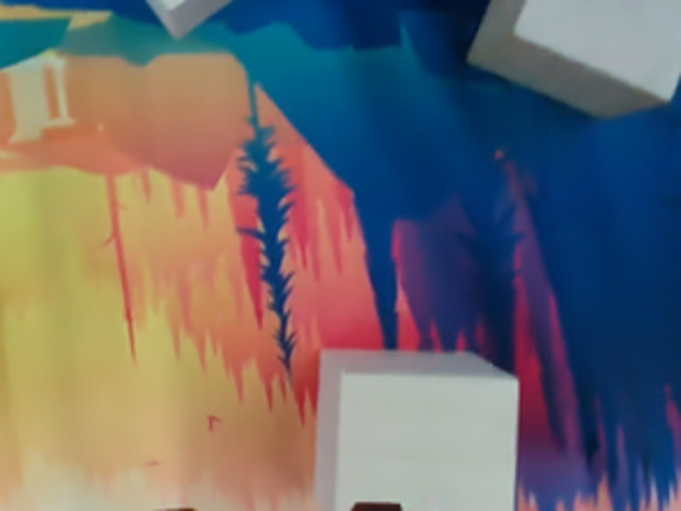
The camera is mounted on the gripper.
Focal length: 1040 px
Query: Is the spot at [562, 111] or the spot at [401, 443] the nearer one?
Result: The spot at [401, 443].
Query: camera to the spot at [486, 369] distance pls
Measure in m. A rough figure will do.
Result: I'd estimate 0.37 meters.
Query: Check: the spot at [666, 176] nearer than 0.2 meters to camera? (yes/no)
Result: no
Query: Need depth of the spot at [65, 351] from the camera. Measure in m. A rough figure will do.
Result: Roughly 0.39 meters.
